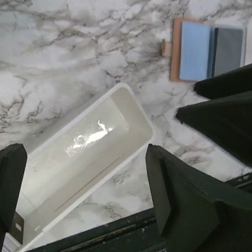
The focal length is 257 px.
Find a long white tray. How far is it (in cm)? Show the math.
Position in the image: (137, 111)
Edge pixels: (32, 139), (84, 199)
Size in pixels = √((84 - 32)² + (199 - 139)²) = 79 px
Real size ≈ 10.8 cm
Distance from the camera = focal length × real size / size in pixels = 257 × 10.8 / 79 = 35.1 cm
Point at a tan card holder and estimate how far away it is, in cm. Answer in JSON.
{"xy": [173, 56], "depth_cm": 41.9}
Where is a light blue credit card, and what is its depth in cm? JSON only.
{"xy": [194, 50], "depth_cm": 42.6}
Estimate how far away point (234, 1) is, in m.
0.457
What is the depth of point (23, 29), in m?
0.344
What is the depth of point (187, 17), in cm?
42.8
